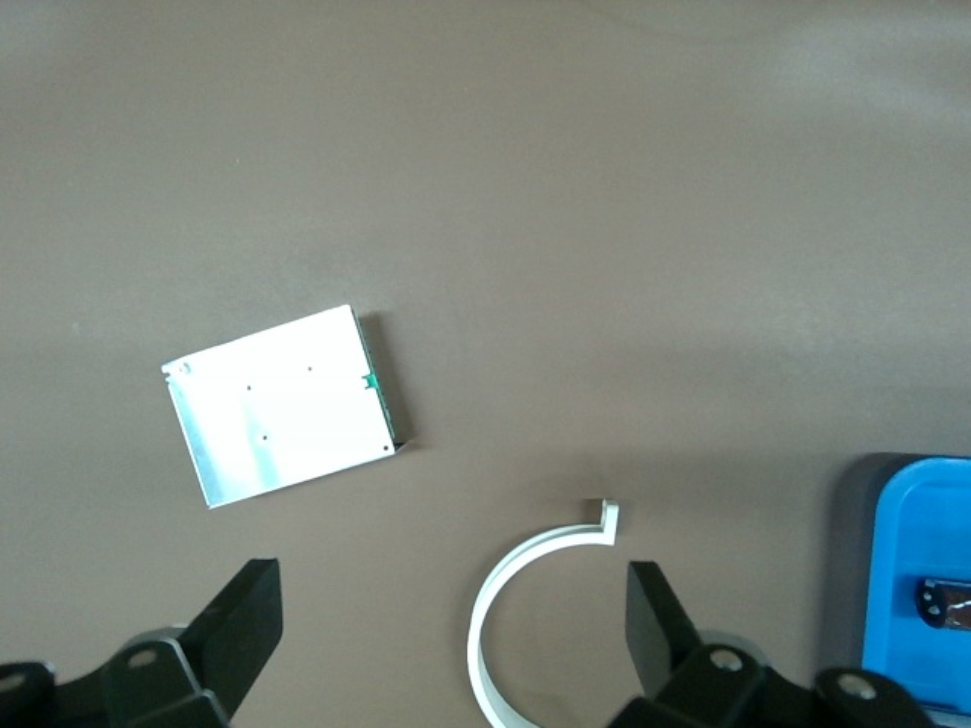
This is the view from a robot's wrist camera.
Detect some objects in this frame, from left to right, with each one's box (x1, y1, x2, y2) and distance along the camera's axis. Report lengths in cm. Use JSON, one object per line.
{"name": "white curved plastic part", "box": [467, 500, 619, 728], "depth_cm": 38.4}
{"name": "blue plastic tray", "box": [863, 458, 971, 716], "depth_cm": 38.8}

